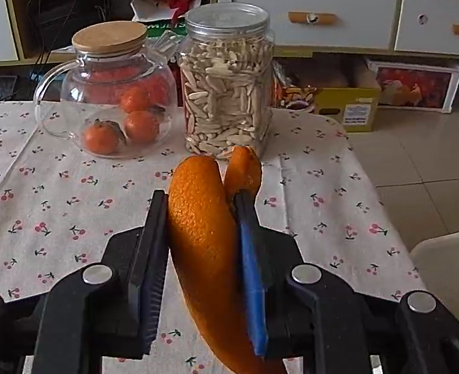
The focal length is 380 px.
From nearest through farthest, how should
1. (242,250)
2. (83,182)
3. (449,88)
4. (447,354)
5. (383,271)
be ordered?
1. (447,354)
2. (242,250)
3. (383,271)
4. (83,182)
5. (449,88)

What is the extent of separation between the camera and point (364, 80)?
3.391ft

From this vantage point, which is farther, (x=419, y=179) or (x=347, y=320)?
(x=419, y=179)

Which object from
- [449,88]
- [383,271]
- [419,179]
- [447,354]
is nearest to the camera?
[447,354]

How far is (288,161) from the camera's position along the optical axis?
40.7cm

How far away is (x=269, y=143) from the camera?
0.432m

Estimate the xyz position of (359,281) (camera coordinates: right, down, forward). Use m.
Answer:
(0.108, 0.082, 0.299)

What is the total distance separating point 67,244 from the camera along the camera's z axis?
31.9 cm

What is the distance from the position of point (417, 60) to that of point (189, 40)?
91.6cm

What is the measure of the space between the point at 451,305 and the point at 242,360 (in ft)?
1.755

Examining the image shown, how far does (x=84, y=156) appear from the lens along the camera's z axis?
0.410 metres

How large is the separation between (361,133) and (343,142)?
60.0 cm

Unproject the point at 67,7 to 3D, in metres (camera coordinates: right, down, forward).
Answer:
(-0.430, -0.461, 0.851)

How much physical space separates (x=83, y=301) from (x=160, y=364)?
201 millimetres

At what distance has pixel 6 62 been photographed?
35.50 inches

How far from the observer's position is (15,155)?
15.68 inches

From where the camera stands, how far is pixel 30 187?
14.56 inches

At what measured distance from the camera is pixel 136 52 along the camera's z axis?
0.369 meters

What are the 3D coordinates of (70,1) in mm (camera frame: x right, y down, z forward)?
(-425, -481, 854)

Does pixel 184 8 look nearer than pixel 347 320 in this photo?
No

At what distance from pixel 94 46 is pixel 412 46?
895 millimetres

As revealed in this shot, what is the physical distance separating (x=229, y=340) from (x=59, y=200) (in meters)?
0.311

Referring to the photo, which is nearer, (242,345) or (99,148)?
(242,345)
